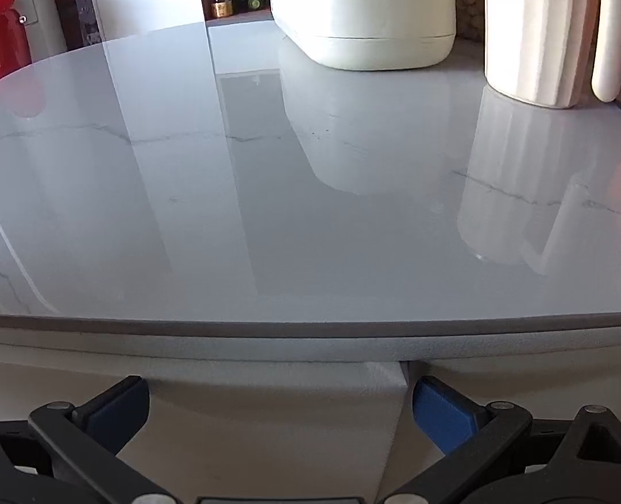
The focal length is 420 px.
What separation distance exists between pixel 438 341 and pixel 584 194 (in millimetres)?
110

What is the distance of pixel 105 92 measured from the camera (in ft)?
1.062

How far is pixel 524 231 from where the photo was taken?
0.485 ft

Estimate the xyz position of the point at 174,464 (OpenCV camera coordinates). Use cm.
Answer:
(-5.1, 8.1, 14.5)

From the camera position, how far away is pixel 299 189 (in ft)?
0.569

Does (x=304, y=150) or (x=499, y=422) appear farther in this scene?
(x=304, y=150)

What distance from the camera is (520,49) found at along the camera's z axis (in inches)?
8.75

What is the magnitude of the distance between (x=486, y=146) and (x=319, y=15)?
0.519ft

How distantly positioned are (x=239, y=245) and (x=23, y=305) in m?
0.084

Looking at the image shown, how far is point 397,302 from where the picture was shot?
125 millimetres

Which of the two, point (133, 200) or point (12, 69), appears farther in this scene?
point (12, 69)

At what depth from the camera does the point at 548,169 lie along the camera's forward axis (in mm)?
181

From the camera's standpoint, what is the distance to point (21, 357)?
0.135 metres

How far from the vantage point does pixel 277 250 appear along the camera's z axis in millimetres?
145

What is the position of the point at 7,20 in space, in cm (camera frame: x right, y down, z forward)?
(-92.5, -75.2, 95.8)

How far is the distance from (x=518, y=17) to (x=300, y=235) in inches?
7.76

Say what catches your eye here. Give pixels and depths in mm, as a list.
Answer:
- cream box [362, 6]: 250 mm
- jug [546, 6]: 193 mm
- drawer [276, 407]: 131 mm
- table [276, 178]: 182 mm
